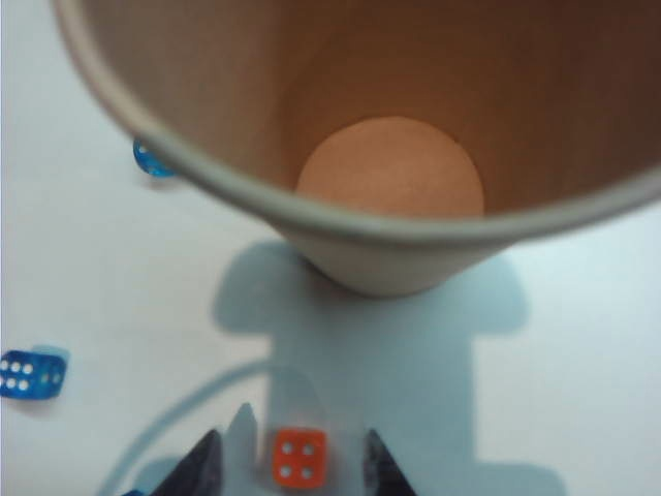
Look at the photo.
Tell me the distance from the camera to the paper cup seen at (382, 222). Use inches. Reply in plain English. The camera is separated from the paper cup seen at (382, 222) by 1.5 inches.
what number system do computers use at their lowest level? binary, ones and zeros
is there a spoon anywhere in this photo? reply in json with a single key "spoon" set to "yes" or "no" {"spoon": "no"}
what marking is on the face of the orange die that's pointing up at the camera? four white dots
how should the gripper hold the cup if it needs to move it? grip it gently by the side or rim so it doesn't get squashed or tipped over.
